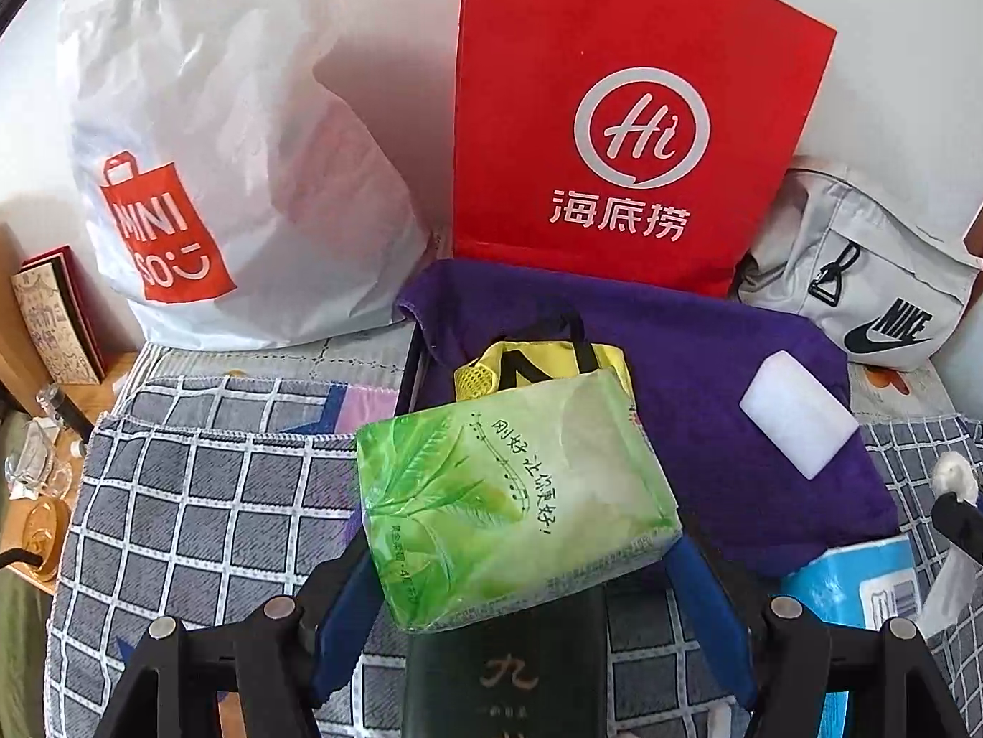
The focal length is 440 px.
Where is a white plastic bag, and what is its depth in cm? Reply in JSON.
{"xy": [250, 217], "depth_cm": 16.6}
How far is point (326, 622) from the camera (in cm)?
7.0
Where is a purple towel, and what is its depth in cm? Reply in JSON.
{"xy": [692, 350], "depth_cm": 33.0}
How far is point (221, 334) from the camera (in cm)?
24.9
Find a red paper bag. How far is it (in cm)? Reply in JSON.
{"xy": [636, 95], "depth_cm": 20.4}
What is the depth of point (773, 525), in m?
0.25
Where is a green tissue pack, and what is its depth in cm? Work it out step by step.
Pixel: (512, 500)
Edges: (488, 395), (543, 601)
Size in pixels = √((543 - 488)² + (601 - 395)²) = 213 px
Physical size ≈ 5.2 cm
Depth = focal length × physical size / size in pixels = 440 × 5.2 / 213 = 10.7 cm
